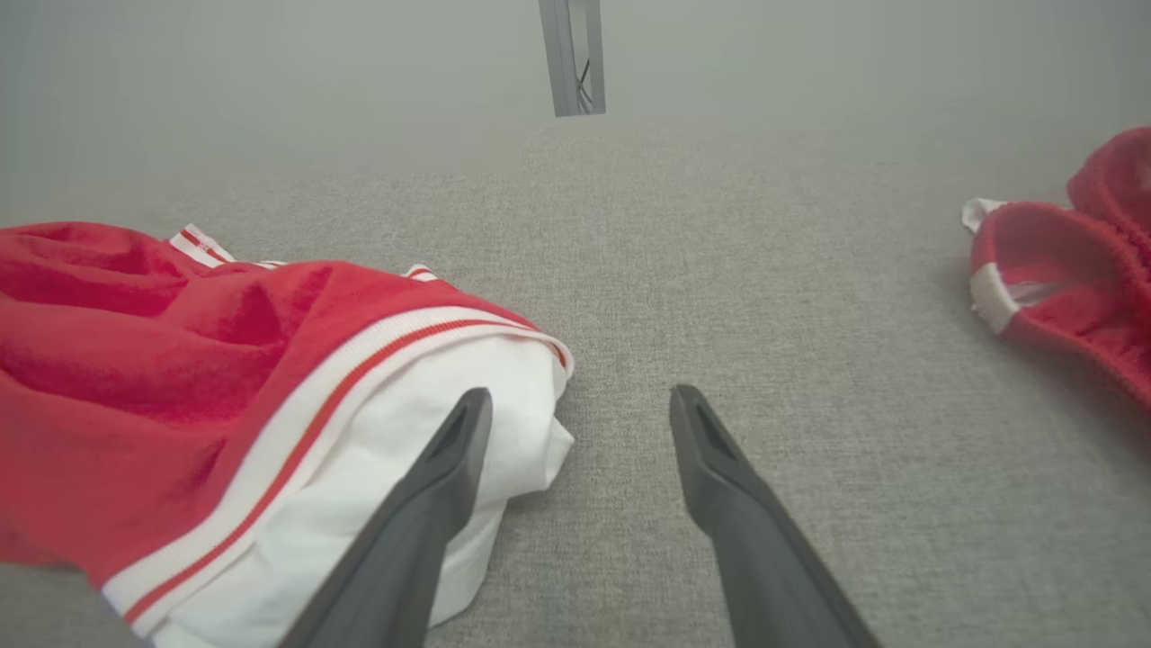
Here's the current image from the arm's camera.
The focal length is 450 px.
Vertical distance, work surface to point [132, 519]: 33 mm
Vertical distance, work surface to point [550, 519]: 0 mm
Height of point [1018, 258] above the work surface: 18 mm
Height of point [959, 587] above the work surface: 0 mm
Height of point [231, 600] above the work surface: 32 mm
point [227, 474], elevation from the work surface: 35 mm
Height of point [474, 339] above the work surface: 46 mm
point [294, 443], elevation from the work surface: 40 mm
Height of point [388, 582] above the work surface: 71 mm
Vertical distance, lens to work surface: 135 mm
